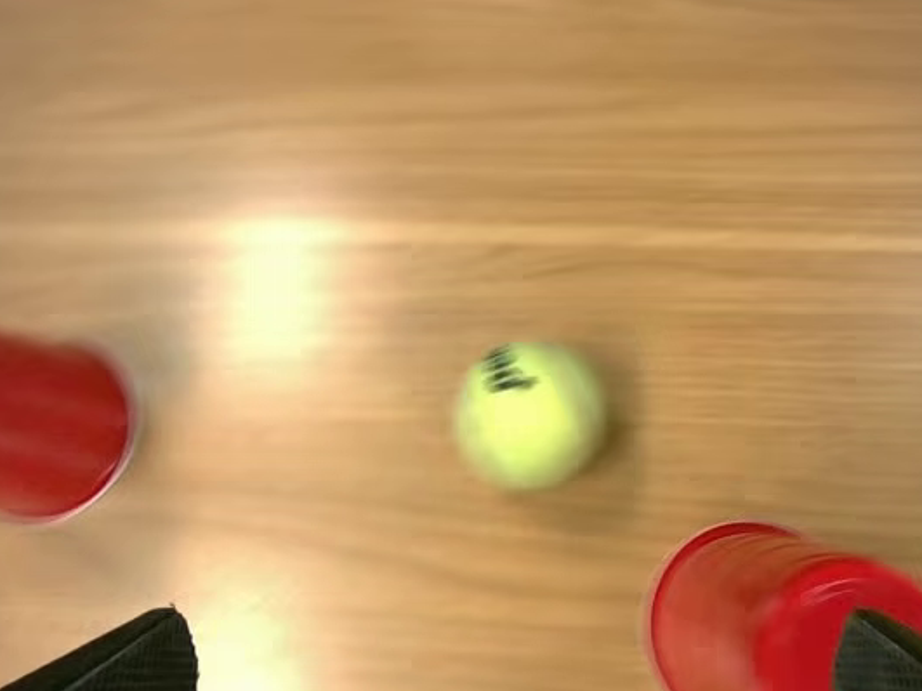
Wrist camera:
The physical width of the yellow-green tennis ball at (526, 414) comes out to 67 mm.
